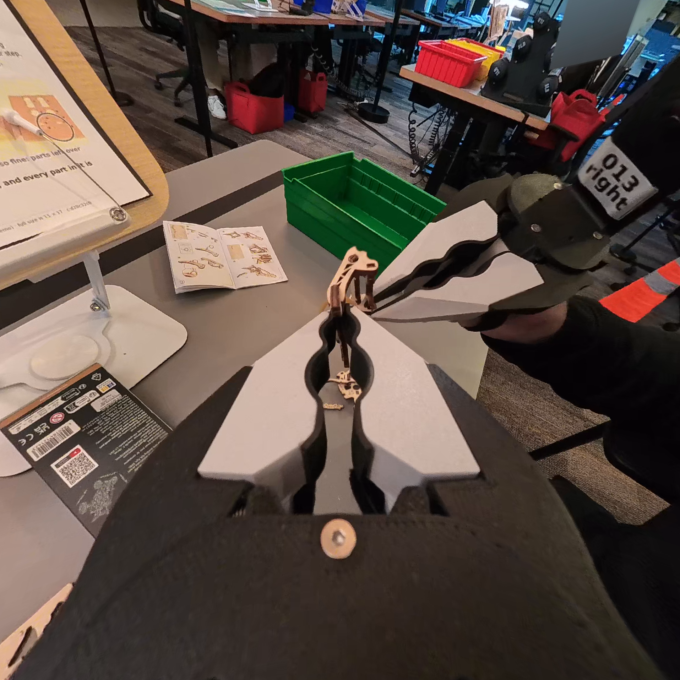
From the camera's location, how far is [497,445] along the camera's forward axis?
6.9 cm

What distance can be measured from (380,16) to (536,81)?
292.3 cm

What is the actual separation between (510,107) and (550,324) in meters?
1.622

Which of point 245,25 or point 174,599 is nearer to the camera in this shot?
point 174,599

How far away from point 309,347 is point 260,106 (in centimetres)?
298.5

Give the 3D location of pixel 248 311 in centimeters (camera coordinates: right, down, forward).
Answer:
(-14.2, -4.4, 44.5)

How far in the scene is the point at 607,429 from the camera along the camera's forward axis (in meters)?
0.347

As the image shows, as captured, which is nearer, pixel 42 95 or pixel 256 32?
pixel 42 95

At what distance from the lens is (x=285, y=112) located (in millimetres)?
2691

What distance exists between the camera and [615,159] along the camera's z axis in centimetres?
15.6

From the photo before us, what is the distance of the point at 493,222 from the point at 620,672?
18.9 cm

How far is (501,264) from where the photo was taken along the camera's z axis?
16.5 centimetres

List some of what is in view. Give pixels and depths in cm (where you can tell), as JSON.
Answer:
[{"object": "small wooden model", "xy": [351, 279]}, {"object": "grey table", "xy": [235, 324], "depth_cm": 42.7}, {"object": "green bin", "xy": [353, 206]}]

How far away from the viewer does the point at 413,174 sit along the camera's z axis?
2534mm

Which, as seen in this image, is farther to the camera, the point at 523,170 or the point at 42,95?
the point at 523,170

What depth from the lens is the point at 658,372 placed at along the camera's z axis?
0.899ft

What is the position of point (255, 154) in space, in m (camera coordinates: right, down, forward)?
(-0.225, -0.497, 0.763)

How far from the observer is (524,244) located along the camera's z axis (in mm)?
177
